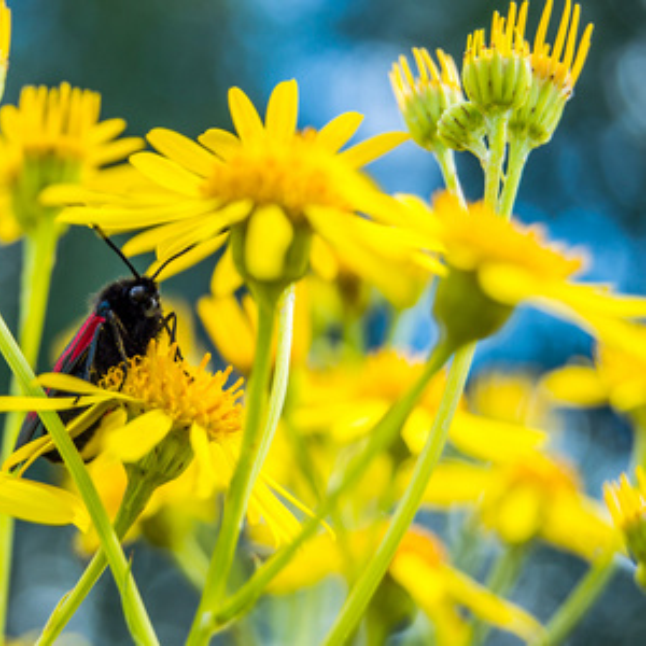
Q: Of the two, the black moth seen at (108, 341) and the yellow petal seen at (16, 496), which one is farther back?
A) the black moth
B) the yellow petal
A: A)
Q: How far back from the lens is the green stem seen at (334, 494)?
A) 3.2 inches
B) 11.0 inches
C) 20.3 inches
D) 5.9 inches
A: A)
